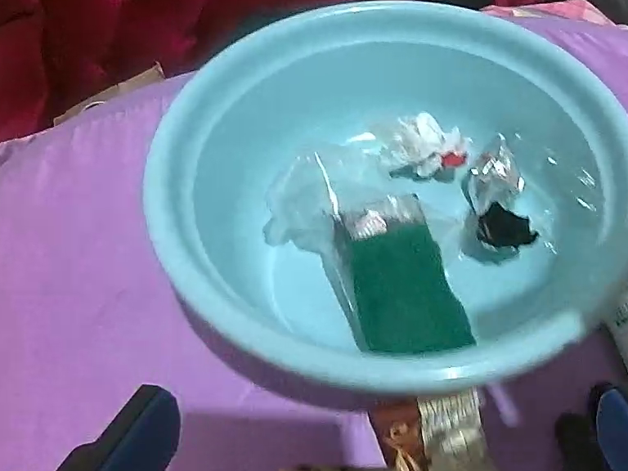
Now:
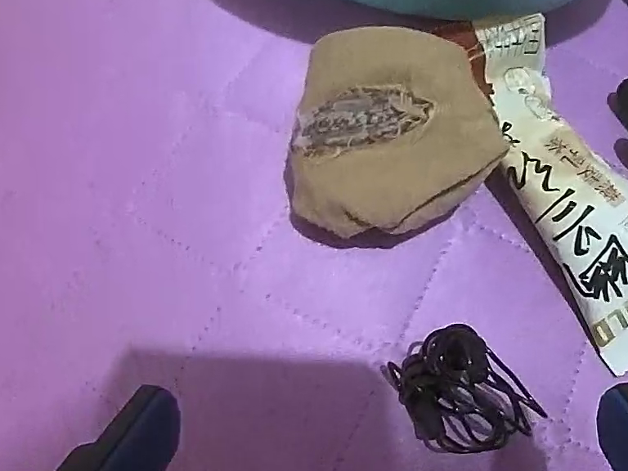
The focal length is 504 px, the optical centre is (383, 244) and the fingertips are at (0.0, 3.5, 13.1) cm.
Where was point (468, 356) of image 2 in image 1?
out of view
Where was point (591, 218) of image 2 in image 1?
out of view
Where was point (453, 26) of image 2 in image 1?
[400, 398]
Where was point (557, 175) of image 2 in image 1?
out of view
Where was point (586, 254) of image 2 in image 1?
out of view
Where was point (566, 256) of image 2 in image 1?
out of view
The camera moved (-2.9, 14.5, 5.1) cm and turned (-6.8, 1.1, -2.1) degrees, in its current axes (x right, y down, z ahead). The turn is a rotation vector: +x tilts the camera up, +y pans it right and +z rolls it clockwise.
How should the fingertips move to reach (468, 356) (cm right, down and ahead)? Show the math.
Match in image 1: out of view, so can't triangulate
Depth: about 15.0 cm
Right of the camera = (x - centre x) * depth / focal length = (468 - 383) * 15.0 / 504 = 2.5 cm
Down from the camera = (y - centre y) * depth / focal length = (356 - 244) * 15.0 / 504 = 3.3 cm
Offset = (right, down, depth) - fingertips = (2.5, 3.3, 15.0) - (0.0, 3.5, 13.1) = (2.5, -0.2, 1.9) cm
Between the fingers? no
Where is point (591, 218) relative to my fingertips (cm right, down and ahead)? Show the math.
Match in image 1: out of view, so can't triangulate
Depth: about 16.4 cm
Right of the camera: about 7.2 cm
Down from the camera: about -0.9 cm
Offset = (right, down, depth) - fingertips = (7.2, -0.9, 16.4) - (0.0, 3.5, 13.1) = (7.2, -4.4, 3.3) cm
Between the fingers? no
